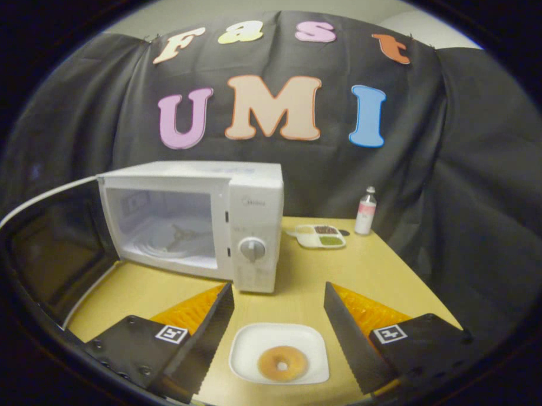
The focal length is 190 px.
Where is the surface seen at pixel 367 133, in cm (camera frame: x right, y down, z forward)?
(39.3, -32.9, 66.0)

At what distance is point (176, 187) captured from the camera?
0.307m

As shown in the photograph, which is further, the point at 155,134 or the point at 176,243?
the point at 155,134

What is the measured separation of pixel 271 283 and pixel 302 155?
0.557m

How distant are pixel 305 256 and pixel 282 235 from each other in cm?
13.7

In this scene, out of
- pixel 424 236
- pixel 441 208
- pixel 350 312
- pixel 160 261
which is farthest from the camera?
pixel 424 236

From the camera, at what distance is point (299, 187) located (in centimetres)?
75.6

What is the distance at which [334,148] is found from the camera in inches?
27.37

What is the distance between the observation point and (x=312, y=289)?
0.367 meters

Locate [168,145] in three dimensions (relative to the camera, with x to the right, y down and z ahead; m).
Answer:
(-0.463, -0.296, 0.733)

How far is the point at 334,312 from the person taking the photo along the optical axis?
0.359ft

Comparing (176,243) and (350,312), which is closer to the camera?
(350,312)

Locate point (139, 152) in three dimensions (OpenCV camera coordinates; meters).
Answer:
(-0.651, -0.285, 0.741)

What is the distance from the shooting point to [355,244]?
1.866 feet

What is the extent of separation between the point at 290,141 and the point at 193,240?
52.9 cm

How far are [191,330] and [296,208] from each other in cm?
73.0

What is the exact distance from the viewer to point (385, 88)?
1.873ft

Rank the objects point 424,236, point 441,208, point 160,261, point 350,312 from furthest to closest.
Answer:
point 424,236 > point 441,208 > point 160,261 > point 350,312

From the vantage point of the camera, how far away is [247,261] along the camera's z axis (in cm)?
31.5

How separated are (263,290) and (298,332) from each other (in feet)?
0.392

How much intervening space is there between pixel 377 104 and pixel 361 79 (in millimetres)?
141

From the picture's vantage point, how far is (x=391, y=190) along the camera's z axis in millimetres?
732
